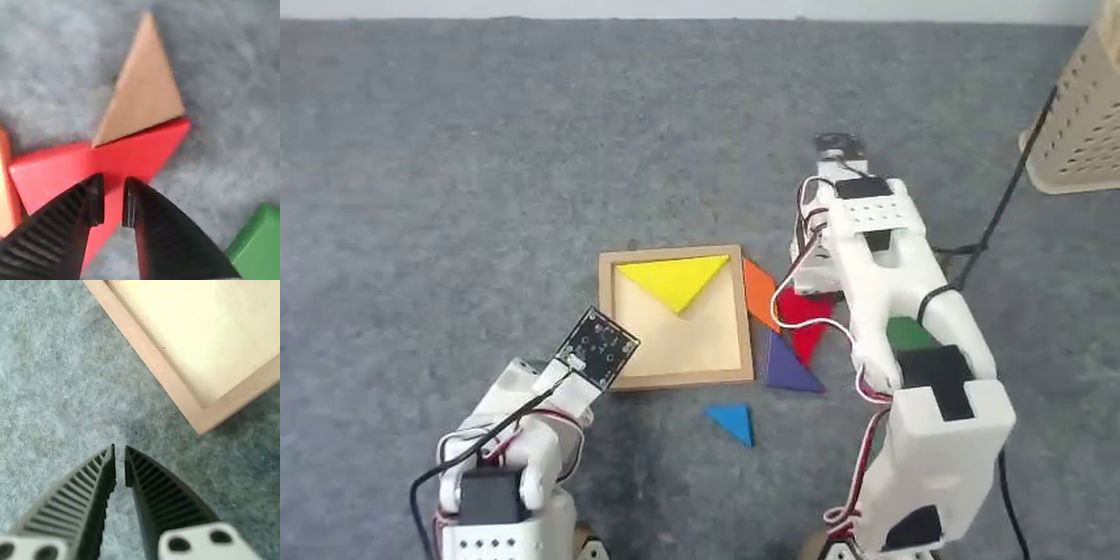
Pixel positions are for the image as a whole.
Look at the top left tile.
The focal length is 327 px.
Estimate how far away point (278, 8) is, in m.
0.10
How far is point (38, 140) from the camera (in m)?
0.12
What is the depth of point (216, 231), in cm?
13.8
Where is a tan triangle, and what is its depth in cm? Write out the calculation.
Location: (140, 92)
Opposite edges: (118, 78), (183, 104)
Size in pixels = √((183 - 118)² + (104 - 78)²) = 70 px
Physical size ≈ 2.3 cm
Depth = focal length · physical size / size in pixels = 327 · 2.3 / 70 = 10.7 cm
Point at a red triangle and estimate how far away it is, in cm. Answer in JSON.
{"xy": [137, 150], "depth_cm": 11.7}
